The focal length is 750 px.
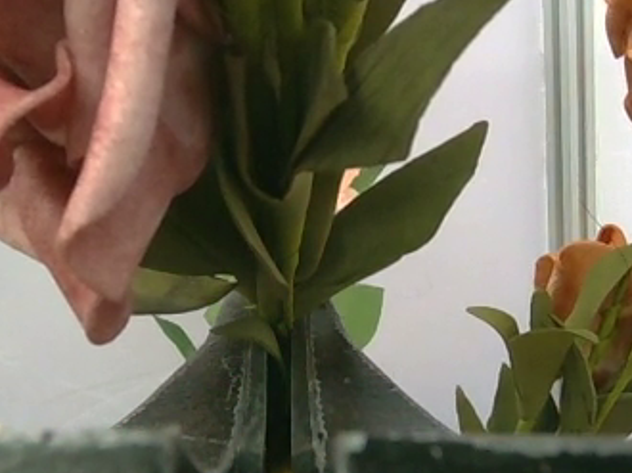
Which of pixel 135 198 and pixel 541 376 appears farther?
pixel 541 376

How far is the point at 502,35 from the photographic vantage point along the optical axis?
63.1 centimetres

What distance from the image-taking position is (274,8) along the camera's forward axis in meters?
0.09

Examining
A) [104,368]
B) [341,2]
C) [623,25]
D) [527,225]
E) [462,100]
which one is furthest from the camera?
[527,225]

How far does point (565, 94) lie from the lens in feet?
2.15

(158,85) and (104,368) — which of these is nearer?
(158,85)

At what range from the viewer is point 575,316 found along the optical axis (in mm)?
170

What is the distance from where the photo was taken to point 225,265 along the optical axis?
0.11m

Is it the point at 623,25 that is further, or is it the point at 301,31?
the point at 623,25

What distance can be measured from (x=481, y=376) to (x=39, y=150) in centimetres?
63.8

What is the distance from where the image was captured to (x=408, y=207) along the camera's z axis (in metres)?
0.12

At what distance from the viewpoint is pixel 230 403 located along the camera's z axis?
0.09 m

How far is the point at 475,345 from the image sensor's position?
673 mm

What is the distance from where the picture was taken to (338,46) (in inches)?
3.83

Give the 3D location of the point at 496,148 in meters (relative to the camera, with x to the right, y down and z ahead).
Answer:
(0.156, -0.077, 0.646)

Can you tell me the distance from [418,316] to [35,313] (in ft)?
1.01

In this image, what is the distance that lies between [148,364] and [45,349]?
74 mm

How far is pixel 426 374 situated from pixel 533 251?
14.9 centimetres

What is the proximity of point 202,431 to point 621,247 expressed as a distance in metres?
0.12

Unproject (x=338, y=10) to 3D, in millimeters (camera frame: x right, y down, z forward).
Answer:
(3, -29, 95)

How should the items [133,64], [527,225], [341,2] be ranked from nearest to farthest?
1. [133,64]
2. [341,2]
3. [527,225]

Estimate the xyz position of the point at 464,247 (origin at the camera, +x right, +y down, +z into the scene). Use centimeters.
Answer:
(12.7, 0.9, 65.0)

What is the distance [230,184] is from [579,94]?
0.62 m
